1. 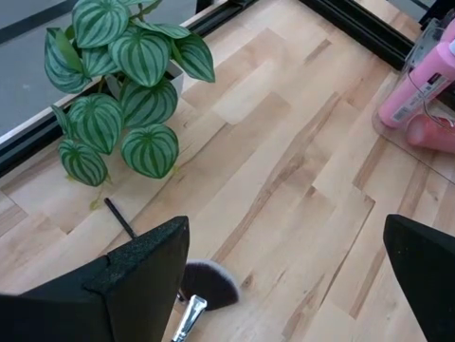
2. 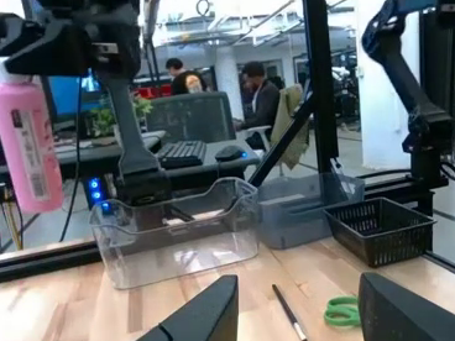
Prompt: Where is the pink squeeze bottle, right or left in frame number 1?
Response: right

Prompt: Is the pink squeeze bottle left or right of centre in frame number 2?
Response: left

